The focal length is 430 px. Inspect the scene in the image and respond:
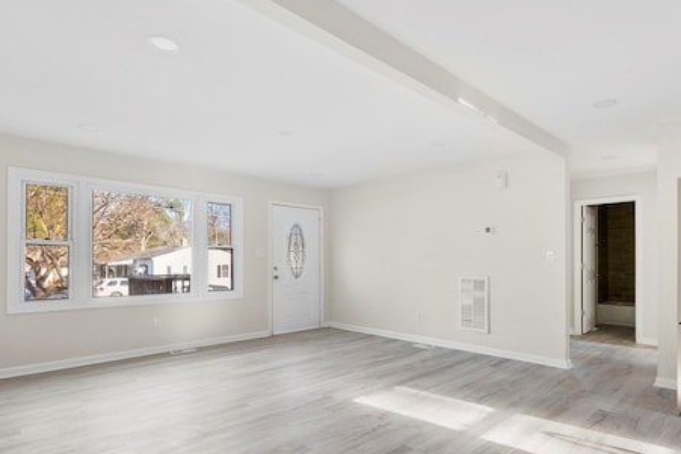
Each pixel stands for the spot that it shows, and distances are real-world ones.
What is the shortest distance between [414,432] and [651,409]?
2.03 m

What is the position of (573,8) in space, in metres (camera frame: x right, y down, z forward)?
(1.25, -1.16, 2.23)

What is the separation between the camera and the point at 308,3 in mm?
2242

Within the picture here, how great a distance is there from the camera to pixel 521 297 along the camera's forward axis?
198 inches

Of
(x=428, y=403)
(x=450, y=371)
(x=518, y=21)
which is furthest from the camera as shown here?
(x=450, y=371)

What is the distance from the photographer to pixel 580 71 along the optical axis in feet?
9.61

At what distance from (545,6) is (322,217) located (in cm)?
597

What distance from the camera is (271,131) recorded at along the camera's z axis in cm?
463

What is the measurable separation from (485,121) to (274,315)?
16.2 ft

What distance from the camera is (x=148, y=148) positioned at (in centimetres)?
550

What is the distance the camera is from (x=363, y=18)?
2480 mm

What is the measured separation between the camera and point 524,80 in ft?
10.3

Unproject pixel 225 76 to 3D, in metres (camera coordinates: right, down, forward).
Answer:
(-0.80, -1.08, 3.30)

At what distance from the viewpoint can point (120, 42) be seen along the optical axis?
9.50 ft

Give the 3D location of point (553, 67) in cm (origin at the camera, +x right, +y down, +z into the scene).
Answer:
(149, -111, 289)

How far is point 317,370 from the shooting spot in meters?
4.75

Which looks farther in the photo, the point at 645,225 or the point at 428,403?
the point at 645,225

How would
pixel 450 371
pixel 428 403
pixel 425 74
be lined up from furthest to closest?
pixel 450 371
pixel 428 403
pixel 425 74

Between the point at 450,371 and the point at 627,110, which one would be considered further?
the point at 450,371

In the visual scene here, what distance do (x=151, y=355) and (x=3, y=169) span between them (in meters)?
2.63

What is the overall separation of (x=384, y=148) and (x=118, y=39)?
2.94 m

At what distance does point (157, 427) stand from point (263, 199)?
172 inches

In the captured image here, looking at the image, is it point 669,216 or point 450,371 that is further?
point 450,371
